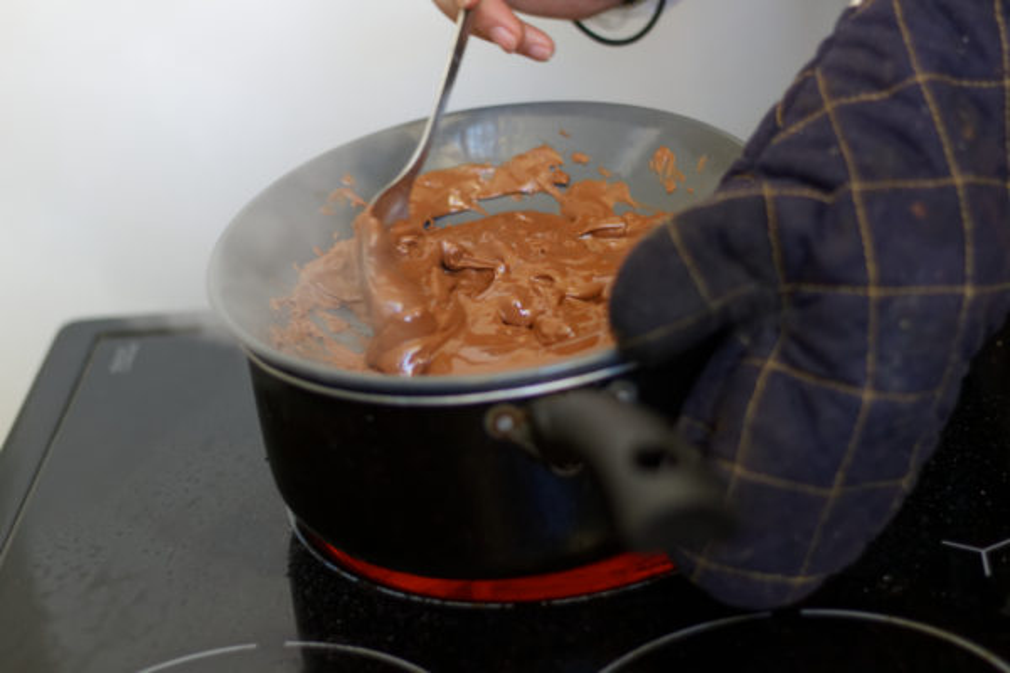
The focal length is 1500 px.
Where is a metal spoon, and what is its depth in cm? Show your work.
Position in the image: (406, 177)
Endpoints: (386, 224), (472, 12)
Size in pixels = √((472 - 386)² + (224 - 12)²) = 229 px
Real size ≈ 9.0 cm
Distance = focal length × real size / size in pixels = 1500 × 9.0 / 229 = 59.0 cm
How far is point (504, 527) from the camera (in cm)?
48.0
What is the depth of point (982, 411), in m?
0.580
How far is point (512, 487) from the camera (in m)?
0.472
